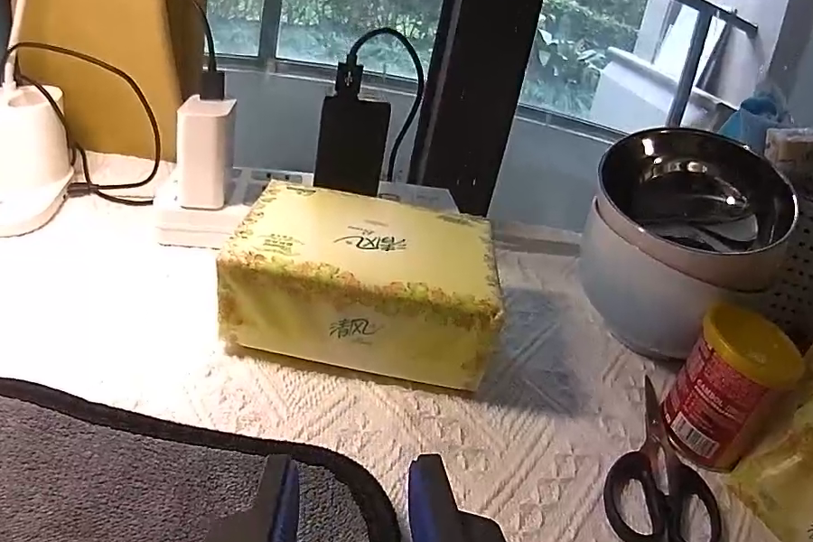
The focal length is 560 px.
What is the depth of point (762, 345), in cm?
20.6
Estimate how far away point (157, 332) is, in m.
0.255
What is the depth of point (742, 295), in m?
0.230
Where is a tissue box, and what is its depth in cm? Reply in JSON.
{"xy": [360, 285], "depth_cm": 22.3}
